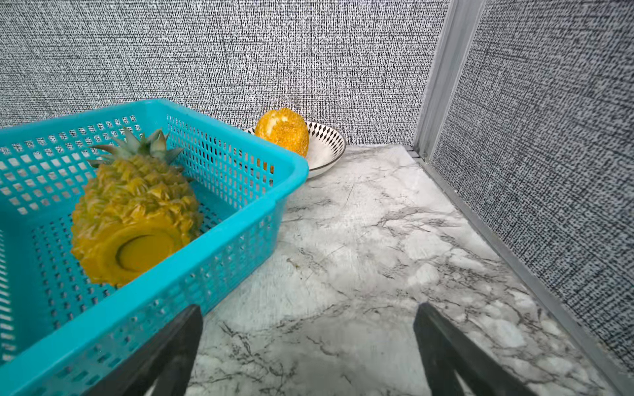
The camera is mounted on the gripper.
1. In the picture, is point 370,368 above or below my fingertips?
Below
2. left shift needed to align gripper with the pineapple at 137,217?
Yes
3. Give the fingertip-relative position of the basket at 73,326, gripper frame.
Left by 3.9in / down by 0.0in / back by 0.1in
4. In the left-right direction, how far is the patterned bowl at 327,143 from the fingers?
Right by 1.2in
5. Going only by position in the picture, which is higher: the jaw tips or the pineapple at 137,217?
The pineapple at 137,217
